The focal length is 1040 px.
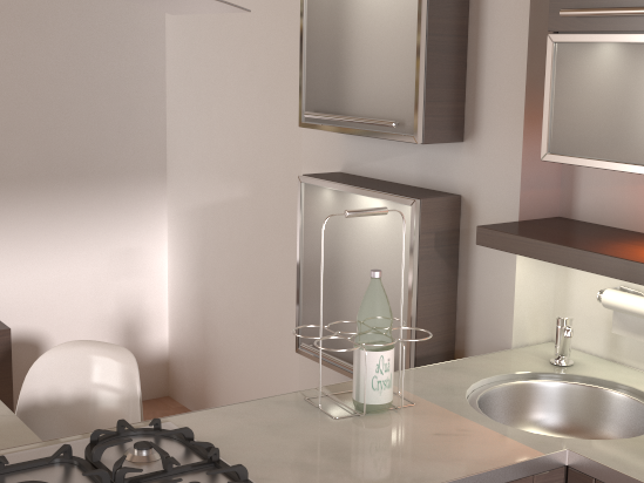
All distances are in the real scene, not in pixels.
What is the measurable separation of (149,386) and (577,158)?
10.2 ft

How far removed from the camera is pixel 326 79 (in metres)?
3.19

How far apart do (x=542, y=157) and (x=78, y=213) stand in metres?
2.72

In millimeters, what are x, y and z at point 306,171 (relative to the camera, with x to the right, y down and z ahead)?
(-54, -243, 3618)

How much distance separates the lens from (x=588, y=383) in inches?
104

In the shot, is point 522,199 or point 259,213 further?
point 259,213

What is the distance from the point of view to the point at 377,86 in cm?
298

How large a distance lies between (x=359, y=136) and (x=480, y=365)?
0.95m

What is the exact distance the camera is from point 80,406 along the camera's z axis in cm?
301

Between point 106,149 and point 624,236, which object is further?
point 106,149

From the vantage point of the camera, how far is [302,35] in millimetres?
3266

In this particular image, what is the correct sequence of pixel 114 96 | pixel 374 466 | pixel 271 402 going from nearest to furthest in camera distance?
pixel 374 466 < pixel 271 402 < pixel 114 96

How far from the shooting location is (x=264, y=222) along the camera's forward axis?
4.18 m

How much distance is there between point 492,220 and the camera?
9.45ft

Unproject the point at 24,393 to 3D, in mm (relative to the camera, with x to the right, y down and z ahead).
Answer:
(-882, 450, 3042)

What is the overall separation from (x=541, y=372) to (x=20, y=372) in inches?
108

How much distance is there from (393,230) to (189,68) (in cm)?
194

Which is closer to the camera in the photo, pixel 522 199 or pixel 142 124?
pixel 522 199

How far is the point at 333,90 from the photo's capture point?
3.16 metres

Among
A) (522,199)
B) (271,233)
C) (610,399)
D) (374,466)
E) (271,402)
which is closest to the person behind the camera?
(374,466)

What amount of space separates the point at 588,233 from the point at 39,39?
2743 mm

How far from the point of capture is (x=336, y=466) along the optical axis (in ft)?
6.72

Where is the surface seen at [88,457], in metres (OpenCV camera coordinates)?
(-0.45, 0.42, 2.01)
